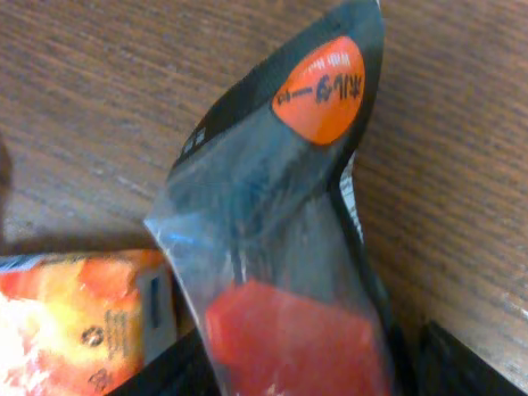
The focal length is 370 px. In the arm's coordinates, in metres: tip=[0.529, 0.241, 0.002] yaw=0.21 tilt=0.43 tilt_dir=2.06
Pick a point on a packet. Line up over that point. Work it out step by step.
Packet: pixel (249, 222)
Where the gripper would land: (318, 339)
Offset right in the image ≈ -0.010 m
Offset up in the image ≈ 0.032 m
Image right, in the arm's axes = (cos(yaw), sin(yaw)) = (cos(0.21), sin(0.21)) = (0.978, 0.208)
Image up, in the arm's axes = (-sin(yaw), cos(yaw)) = (-0.208, 0.978)
Move = offset right * image right + offset up * image up = -0.010 * (0.978, 0.208) + 0.032 * (-0.208, 0.978) = (-0.016, 0.029) m
Target = tip + move = (0.529, 0.241) + (-0.016, 0.029) = (0.513, 0.270) m
Distance to move = sqrt((-0.016)^2 + 0.029^2) = 0.033 m
Lined up to begin with (within 0.02 m)? 0.033 >= 0.02, so no
